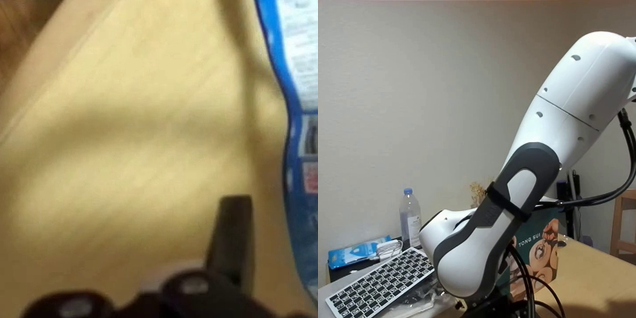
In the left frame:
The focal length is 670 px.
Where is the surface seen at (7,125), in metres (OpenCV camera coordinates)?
(-0.063, -0.014, 0.312)

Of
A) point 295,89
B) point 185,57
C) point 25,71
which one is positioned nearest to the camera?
point 295,89

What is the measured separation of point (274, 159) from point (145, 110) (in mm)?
57

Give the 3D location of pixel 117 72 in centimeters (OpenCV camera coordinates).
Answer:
(-1.4, -3.2, 25.7)

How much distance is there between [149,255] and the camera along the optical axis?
26.7 cm

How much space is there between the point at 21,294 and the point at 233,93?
166 mm

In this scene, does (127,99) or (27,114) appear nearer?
(127,99)

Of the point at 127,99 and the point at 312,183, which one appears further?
the point at 127,99

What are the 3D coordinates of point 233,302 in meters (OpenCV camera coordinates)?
(0.012, 0.024, 0.112)

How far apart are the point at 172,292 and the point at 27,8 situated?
1.291m

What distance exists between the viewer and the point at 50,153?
29.6 cm

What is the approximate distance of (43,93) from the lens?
11.40 inches

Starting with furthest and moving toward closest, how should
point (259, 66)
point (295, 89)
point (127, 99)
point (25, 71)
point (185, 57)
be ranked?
point (25, 71) > point (127, 99) > point (185, 57) > point (259, 66) > point (295, 89)

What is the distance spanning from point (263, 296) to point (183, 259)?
3.7 centimetres

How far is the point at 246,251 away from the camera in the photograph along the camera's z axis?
5.32 inches

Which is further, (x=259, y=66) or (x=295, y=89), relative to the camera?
(x=259, y=66)

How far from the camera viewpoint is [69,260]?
11.94 inches

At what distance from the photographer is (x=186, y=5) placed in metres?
0.226

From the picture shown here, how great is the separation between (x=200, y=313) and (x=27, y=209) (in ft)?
0.708

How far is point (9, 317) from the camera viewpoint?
346 millimetres

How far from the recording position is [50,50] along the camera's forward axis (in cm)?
28.1

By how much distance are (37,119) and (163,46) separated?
0.265 feet

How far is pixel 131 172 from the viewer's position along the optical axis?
0.264 m
